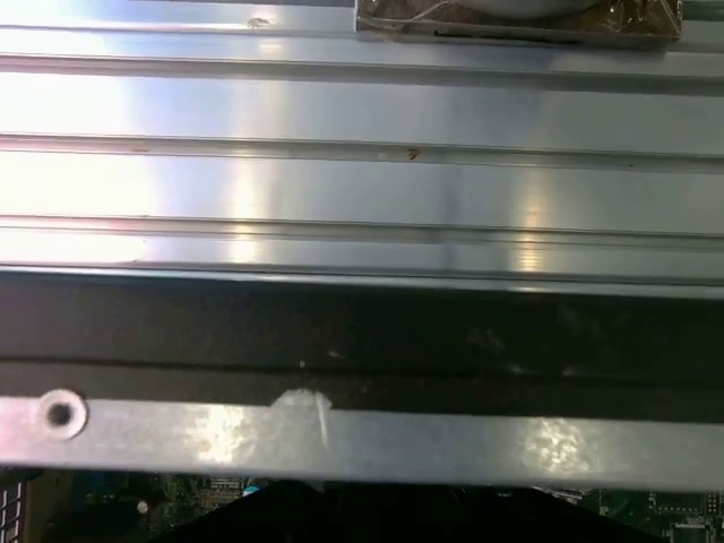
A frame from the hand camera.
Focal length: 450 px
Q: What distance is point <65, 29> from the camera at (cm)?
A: 22.0 cm
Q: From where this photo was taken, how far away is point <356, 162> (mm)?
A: 226 mm
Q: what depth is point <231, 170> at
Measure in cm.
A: 22.4 cm
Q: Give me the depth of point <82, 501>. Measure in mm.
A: 179 mm
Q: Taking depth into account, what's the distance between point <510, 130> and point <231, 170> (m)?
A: 0.142 m
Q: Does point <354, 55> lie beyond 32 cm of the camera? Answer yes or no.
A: no
